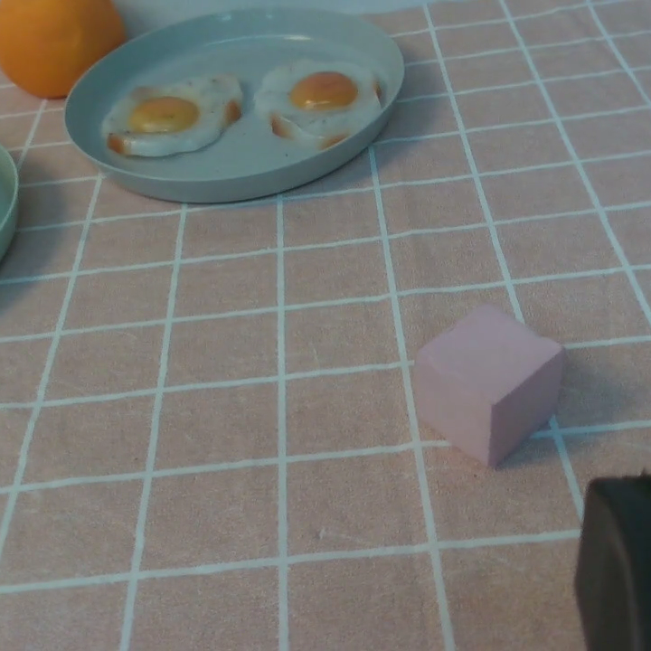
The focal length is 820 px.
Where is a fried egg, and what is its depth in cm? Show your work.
Pixel: (169, 118)
Endpoints: (103, 130), (240, 106)
Span in pixels = sqrt((240 - 103)^2 + (130 - 106)^2) = 139 px
Actual span: about 7.8 cm
Distance from the camera = focal length * actual span / span in pixels = 820 * 7.8 / 139 = 46.0 cm
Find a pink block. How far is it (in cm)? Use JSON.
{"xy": [490, 367], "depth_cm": 26.4}
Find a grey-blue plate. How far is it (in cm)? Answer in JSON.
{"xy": [241, 42], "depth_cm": 52.8}
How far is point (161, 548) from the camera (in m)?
0.274
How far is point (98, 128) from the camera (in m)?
0.467
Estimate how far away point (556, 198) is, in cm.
38.2
